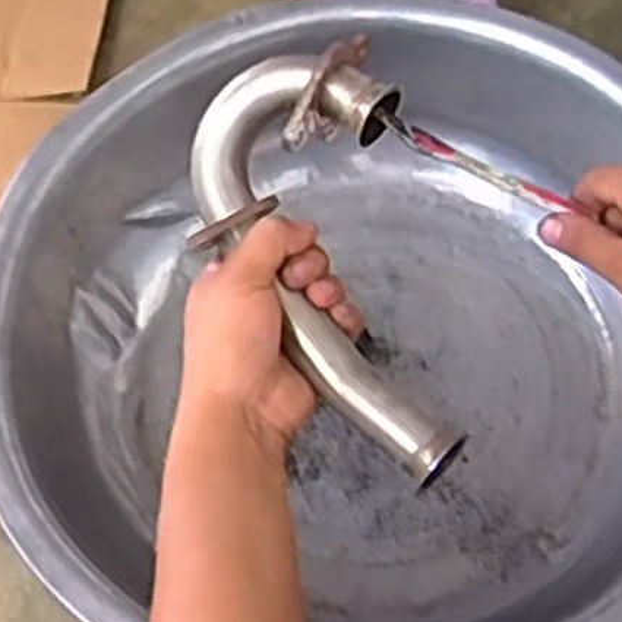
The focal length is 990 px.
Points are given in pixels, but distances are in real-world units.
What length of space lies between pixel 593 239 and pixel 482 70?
0.30m

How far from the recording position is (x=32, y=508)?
1.923ft

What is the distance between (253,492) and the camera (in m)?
0.48

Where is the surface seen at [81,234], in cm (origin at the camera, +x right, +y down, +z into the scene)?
(-16.5, -5.5, 72.9)

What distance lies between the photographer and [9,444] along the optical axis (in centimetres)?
60.2

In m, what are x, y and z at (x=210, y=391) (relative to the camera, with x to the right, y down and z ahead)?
(-0.049, 0.039, 0.492)

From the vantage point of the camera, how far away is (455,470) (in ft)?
2.38

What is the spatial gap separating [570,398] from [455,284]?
0.424ft

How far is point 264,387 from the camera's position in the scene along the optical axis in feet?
1.65

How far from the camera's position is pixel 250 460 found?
0.48 m

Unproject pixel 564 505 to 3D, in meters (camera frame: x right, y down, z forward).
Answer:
(0.182, 0.139, 0.704)

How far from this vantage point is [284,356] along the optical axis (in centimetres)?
52.9

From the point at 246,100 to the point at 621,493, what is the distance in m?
0.38

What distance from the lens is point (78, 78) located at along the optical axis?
55.05 inches

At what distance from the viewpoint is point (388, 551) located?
69.9 centimetres
